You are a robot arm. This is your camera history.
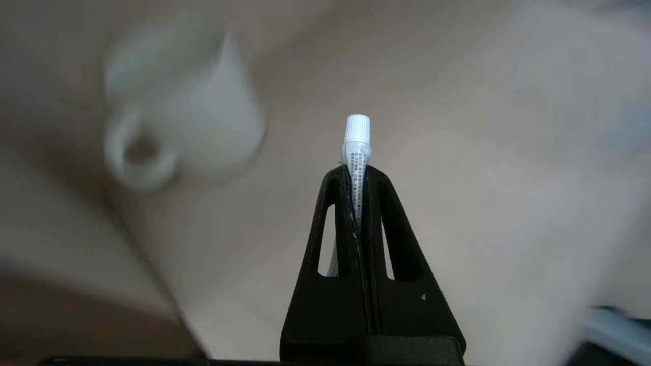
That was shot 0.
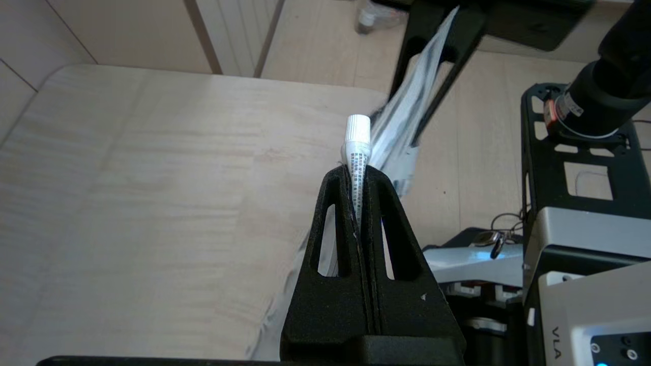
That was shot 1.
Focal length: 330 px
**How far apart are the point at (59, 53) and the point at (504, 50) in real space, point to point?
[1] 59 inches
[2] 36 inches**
1

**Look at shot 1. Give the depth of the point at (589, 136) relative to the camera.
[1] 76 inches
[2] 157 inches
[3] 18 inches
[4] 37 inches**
3

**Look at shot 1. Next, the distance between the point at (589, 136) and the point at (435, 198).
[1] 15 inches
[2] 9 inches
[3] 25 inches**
3

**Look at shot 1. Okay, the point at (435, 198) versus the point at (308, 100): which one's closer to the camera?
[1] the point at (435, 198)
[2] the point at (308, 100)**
2

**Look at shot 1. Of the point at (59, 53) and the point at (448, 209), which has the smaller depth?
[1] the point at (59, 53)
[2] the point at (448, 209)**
1

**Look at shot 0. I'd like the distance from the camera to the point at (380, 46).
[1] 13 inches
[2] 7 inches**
1

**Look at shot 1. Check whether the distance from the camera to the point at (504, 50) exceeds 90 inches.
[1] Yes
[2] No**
2

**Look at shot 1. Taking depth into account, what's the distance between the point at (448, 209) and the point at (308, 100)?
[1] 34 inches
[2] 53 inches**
1

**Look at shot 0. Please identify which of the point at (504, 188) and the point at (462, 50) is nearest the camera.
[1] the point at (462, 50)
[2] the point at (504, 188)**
2

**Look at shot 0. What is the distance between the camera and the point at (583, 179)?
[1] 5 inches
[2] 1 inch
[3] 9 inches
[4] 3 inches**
3

